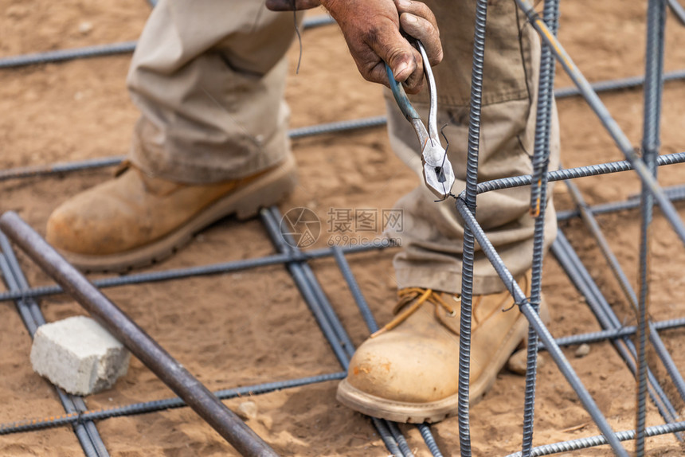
Prompt: How far away from the viewer does the concrete block @ (78,355) sit?
Response: 1.30 m

Prompt: Width across the work boot @ (154,214), please.
Response: 0.12 m

Prompt: Length of the work boot @ (154,214) (longest side)?
Response: 0.31 m

Prompt: What's the camera depth reading for the boot sole @ (205,217)?
Response: 1.56 m

Prompt: Measured side to side, is the concrete block @ (78,355) larger than 0.057 m? Write 1 for yes and 0 for no.
Response: 1

